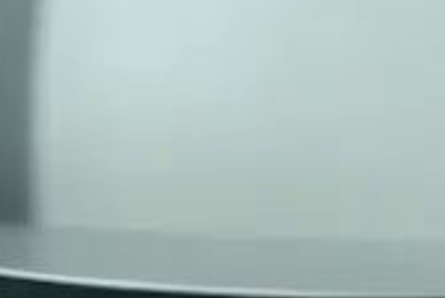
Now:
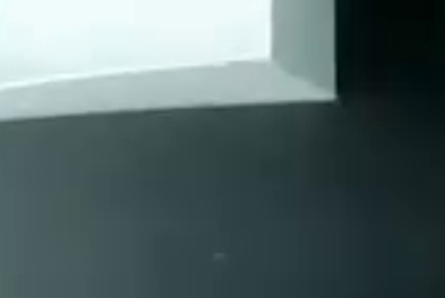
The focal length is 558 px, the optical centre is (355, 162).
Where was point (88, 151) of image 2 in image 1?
hidden
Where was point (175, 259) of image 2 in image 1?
out of view
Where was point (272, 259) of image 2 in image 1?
out of view
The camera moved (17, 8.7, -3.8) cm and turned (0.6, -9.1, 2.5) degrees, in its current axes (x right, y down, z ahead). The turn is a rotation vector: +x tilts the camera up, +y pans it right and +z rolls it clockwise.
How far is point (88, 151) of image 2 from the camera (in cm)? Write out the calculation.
Same point in image 1: hidden, so can't triangulate
Estimated depth ≈ 38.9 cm
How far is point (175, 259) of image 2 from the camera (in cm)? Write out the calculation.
Same point in image 1: out of view, so can't triangulate
Estimated depth ≈ 37.9 cm
